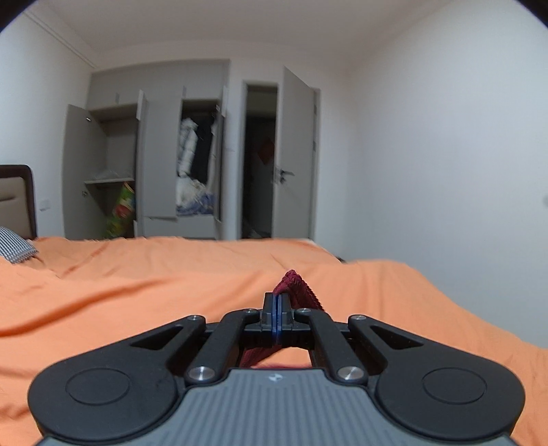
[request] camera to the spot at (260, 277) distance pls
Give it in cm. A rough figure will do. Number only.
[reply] 63
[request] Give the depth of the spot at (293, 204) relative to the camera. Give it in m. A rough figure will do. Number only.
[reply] 2.47
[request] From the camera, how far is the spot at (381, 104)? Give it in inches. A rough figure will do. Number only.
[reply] 80
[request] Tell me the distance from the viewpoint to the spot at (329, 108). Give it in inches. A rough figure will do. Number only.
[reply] 104
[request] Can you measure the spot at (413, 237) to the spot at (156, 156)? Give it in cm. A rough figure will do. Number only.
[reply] 258
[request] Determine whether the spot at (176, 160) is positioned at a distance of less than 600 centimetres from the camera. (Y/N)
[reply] Y
